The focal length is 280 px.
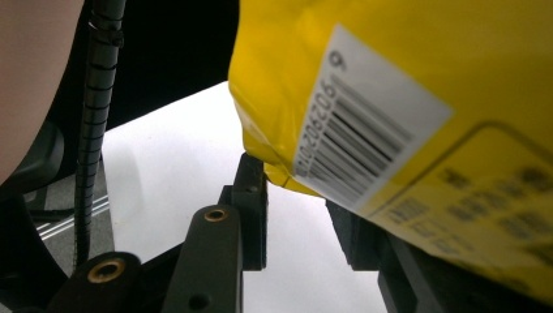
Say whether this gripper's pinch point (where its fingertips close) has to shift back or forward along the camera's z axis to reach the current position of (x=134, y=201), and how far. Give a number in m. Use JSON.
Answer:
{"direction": "forward", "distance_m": 0.176}

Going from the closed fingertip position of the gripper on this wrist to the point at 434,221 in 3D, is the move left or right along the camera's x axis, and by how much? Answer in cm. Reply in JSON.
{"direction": "right", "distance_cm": 2.1}

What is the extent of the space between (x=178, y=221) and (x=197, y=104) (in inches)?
6.88

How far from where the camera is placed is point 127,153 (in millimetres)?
339

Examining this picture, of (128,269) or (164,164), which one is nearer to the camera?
(128,269)

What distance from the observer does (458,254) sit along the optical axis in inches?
2.66

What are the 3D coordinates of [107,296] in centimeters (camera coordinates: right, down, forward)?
(-4.0, 3.3, 6.7)

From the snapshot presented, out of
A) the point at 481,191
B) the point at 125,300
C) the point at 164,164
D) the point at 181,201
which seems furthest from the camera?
the point at 164,164

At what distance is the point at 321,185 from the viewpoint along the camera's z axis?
91 millimetres

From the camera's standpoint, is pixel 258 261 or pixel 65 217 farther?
pixel 65 217

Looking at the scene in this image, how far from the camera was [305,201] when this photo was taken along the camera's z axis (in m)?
0.255

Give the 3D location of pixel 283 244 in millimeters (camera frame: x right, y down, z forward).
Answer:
(6, 72, 231)

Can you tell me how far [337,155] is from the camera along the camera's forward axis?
0.072 m

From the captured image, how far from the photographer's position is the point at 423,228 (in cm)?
6.2

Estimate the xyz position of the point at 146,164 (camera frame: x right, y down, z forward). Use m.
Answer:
(-0.147, 0.010, 0.321)

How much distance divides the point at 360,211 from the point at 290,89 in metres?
0.042

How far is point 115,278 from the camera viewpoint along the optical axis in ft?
0.235

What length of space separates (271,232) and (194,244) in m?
0.168

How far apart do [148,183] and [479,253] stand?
1.000 ft

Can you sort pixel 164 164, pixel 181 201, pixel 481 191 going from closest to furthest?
1. pixel 481 191
2. pixel 181 201
3. pixel 164 164

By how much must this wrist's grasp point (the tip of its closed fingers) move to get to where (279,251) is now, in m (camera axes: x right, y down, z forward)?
(-0.006, 0.070, 0.116)

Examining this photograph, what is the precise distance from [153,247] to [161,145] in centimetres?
13.2

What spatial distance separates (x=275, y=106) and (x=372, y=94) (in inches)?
1.60

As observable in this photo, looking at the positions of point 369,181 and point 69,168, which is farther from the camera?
point 69,168

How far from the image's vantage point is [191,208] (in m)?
0.271

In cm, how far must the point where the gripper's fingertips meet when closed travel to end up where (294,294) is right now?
13.1

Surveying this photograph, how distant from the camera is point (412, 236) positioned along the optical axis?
0.075 metres
